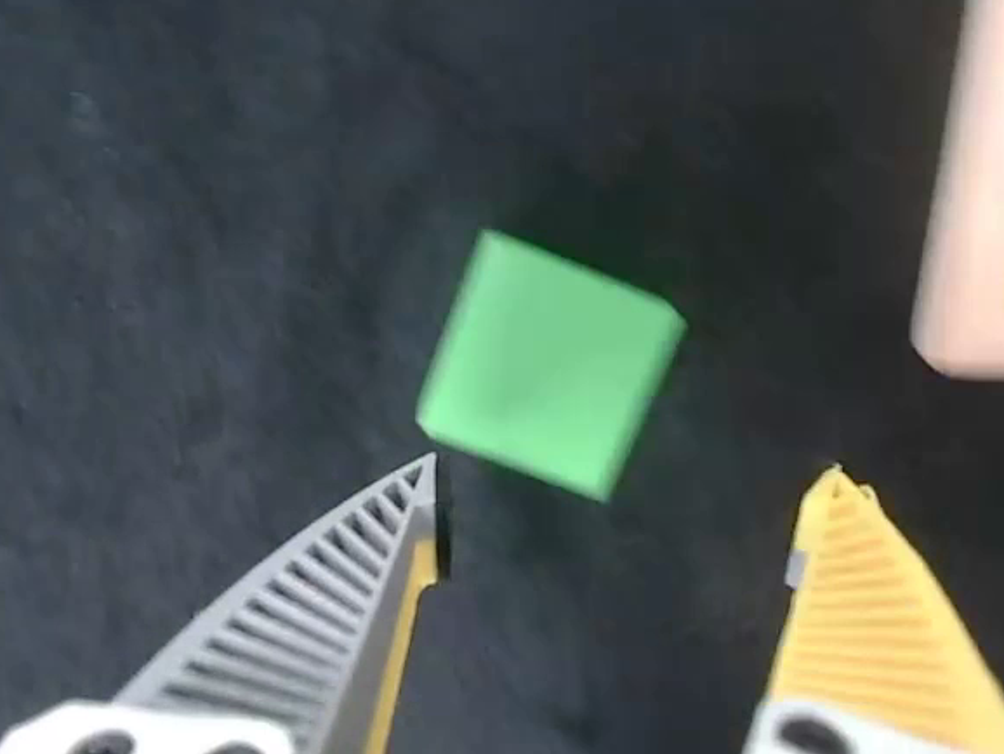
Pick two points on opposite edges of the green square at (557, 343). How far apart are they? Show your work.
Physical size ≈ 3.9 cm
Edges: (510, 466), (586, 269)
Apparent size = sqrt((586 - 510)^2 + (466 - 269)^2) = 211 px
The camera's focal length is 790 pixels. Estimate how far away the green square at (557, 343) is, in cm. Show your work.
Distance from the camera = focal length * physical size / apparent size = 790 * 3.9 / 211 = 14.6 cm
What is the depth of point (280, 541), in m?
0.17
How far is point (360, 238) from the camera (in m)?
0.14
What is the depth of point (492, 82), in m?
0.13
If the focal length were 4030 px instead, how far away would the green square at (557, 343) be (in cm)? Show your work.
Distance from the camera = focal length * physical size / apparent size = 4030 * 3.9 / 211 = 74.5 cm
